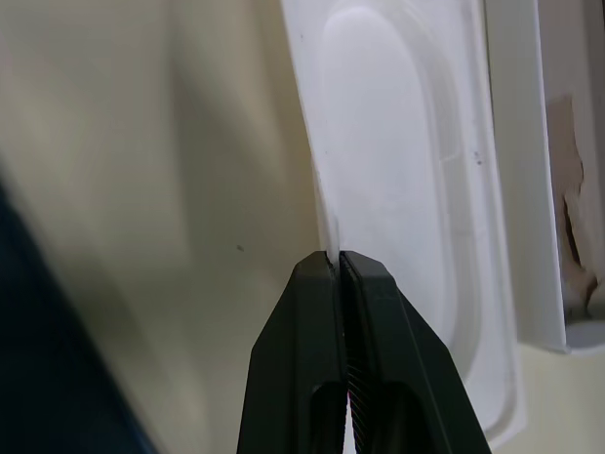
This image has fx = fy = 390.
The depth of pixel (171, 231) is 9.7 cm.
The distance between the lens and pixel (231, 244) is 10.3 cm.
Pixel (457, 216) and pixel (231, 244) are 8.9 cm apart.
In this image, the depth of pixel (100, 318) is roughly 8.9 cm.
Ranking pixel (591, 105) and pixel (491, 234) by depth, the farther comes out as pixel (591, 105).
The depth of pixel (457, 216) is 14.6 cm.
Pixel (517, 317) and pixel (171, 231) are 13.1 cm apart.
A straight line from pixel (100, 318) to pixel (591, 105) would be 21.7 cm long.
